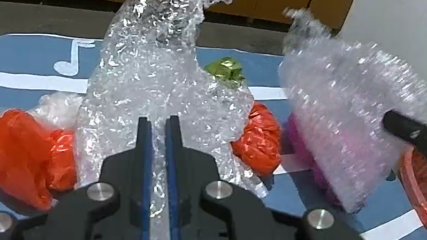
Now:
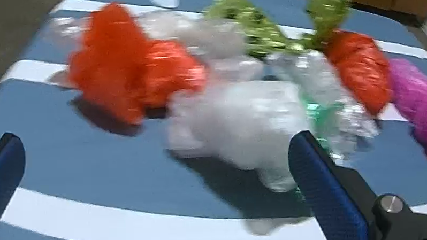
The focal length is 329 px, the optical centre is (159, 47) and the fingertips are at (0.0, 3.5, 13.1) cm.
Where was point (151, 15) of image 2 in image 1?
[53, 102]
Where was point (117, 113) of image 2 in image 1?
[31, 201]
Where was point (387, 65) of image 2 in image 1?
[279, 128]
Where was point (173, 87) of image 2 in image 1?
[75, 175]
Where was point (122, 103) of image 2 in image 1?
[33, 194]
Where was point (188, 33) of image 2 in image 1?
[86, 115]
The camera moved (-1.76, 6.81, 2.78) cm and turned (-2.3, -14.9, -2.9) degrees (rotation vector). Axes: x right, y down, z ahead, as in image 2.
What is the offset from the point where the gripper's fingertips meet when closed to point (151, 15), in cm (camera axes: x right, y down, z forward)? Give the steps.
Match in image 1: (53, 102)
Lens distortion: small
Without the rotation = (53, 102) rotated by (2.3, 14.9, 2.9) degrees = (140, 83)
Parallax in y = 83 − 15 = 68 px
Pixels from centre = 83 − 47 = 36 px
Depth = (focal length × move down − pixels from centre × move ahead) / parallax = (329 × 6.81 − 36 × 2.78) / 68 = (2240.49 − 100.08) / 68 = 2140.41 / 68 = 31.5 cm
Right of the camera = (x − centre x) × depth / focal length = (151 − 159) × 31.5 / 329 = -0.8 cm
Down from the camera = (y − centre y) × depth / focal length = (15 − 47) × 31.5 / 329 = -3.1 cm
Offset = (right, down, depth) − fingertips = (-0.8, -3.1, 31.5) − (0.0, 3.5, 13.1) = (-0.8, -6.6, 18.4) cm
Would closing now pinch that exact spot? no
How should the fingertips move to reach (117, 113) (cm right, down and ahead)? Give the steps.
Match in image 1: (31, 201)
Lens distortion: too large to triangulate
Estimated depth ≈ 23.9 cm
Right of the camera = (x − centre x) × depth / focal length = (117 − 159) × 23.9 / 329 = -3.1 cm
Down from the camera = (y − centre y) × depth / focal length = (113 − 47) × 23.9 / 329 = 4.8 cm
Offset = (right, down, depth) − fingertips = (-3.1, 4.8, 23.9) − (0.0, 3.5, 13.1) = (-3.1, 1.3, 10.8) cm
Would closing now pinch that exact spot? no
